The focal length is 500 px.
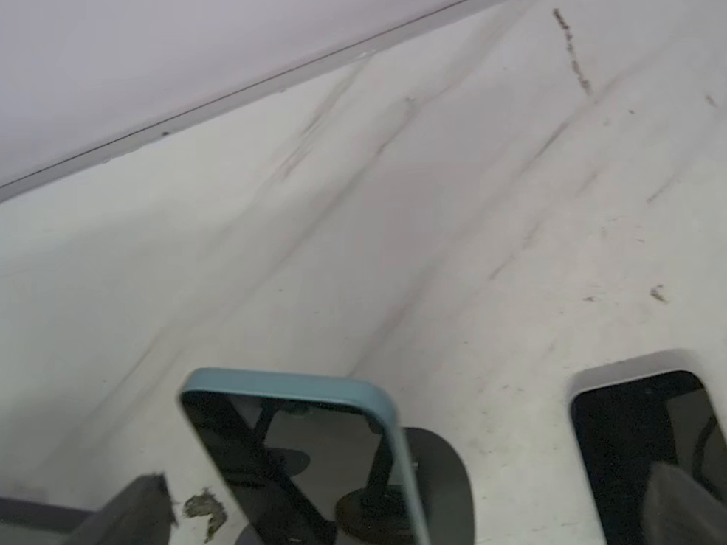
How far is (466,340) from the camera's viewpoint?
307 millimetres

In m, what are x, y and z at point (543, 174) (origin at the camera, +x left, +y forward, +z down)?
(-0.118, 0.310, -0.060)

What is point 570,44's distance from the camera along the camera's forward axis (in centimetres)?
32.2

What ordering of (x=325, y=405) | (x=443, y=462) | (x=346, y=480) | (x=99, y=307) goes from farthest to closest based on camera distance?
1. (x=99, y=307)
2. (x=443, y=462)
3. (x=346, y=480)
4. (x=325, y=405)

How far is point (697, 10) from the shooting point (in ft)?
0.971

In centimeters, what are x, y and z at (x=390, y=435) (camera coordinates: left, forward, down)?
(-0.8, 14.8, 4.3)

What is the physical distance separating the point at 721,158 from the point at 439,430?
0.738 feet

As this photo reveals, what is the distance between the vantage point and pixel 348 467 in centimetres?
16.5

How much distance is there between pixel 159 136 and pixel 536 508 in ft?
1.291

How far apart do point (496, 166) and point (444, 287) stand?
0.084 meters

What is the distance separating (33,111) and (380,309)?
339 mm

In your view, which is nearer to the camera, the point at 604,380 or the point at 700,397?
the point at 700,397

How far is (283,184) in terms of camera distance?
379mm

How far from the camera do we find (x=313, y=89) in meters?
0.389

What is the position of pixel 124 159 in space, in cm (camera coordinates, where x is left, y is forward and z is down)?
(20.6, 44.2, -9.4)

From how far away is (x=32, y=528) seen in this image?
178 mm

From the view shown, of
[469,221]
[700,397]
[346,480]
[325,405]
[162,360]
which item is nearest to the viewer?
[325,405]

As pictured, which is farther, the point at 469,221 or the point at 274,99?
the point at 274,99

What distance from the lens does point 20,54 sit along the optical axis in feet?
1.224

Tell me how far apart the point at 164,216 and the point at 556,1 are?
0.338 m

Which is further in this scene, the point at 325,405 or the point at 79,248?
the point at 79,248

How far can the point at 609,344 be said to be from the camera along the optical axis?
27.8 cm

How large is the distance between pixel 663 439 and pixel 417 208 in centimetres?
18.7
